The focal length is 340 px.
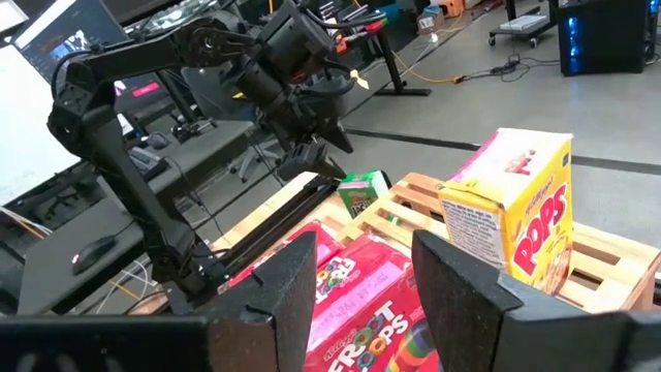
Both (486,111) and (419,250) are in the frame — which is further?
(486,111)

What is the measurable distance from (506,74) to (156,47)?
3.13 m

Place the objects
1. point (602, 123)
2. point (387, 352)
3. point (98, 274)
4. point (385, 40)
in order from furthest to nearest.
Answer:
point (385, 40) → point (602, 123) → point (98, 274) → point (387, 352)

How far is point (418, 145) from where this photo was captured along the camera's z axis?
2.53 meters

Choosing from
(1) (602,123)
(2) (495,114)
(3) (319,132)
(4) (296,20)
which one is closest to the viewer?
(4) (296,20)

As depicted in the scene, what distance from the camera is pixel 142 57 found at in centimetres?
42.1

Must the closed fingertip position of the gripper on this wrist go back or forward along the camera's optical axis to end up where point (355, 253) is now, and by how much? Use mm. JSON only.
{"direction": "forward", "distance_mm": 72}

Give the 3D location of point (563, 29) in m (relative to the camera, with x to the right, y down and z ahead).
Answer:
(1.647, -1.136, 2.400)

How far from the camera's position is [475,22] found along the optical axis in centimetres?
445.4

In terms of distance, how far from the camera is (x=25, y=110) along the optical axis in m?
2.81

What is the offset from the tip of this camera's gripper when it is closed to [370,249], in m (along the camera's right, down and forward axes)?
(0.007, 0.016, 0.070)

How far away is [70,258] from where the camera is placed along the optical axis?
3.306 ft

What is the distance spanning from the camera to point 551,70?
8.668 ft

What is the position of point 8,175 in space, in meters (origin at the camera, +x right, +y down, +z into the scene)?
(-2.804, -0.091, 2.823)

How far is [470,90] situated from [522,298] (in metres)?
3.20

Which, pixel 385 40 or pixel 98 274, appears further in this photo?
pixel 385 40

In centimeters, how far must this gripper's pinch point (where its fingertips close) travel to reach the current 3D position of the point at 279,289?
4.9

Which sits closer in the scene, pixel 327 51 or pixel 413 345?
pixel 413 345

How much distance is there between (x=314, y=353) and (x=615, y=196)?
1.83 m

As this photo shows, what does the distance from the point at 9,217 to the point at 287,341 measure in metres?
3.83

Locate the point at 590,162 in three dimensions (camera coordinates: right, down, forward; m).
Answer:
(1.306, -0.119, 1.703)

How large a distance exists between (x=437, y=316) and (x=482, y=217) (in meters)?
0.11

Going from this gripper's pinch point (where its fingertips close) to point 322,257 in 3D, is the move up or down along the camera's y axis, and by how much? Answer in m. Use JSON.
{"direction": "down", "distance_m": 0.022}

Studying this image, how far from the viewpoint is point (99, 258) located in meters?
0.92

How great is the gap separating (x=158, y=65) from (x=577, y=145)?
6.950 ft

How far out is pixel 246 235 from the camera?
0.81 m

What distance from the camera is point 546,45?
303.6 centimetres
